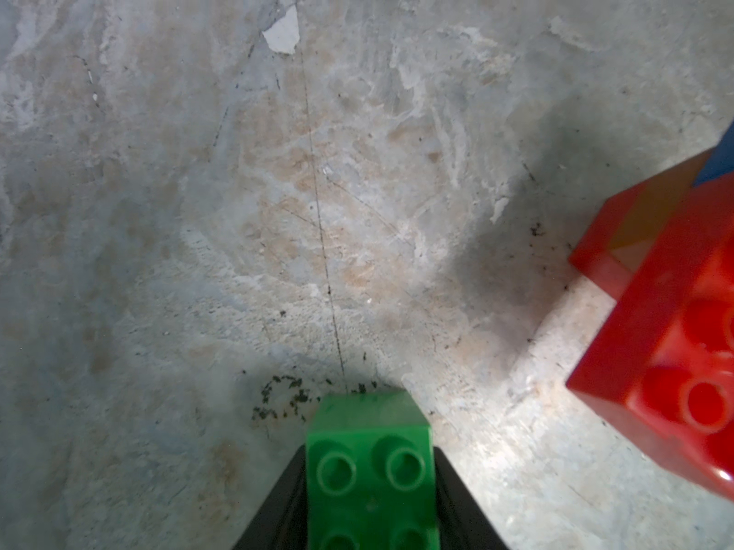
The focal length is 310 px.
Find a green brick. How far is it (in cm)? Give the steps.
Location: (370, 436)
Edges: (306, 474), (434, 470)
Size in pixels = √((434 − 306)² + (474 − 470)²) = 128 px
Physical size ≈ 3.2 cm
Depth = focal length × physical size ÷ size in pixels = 310 × 3.2 ÷ 128 = 7.8 cm
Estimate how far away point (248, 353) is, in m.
0.115
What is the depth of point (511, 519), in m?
0.111
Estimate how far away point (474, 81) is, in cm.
12.9
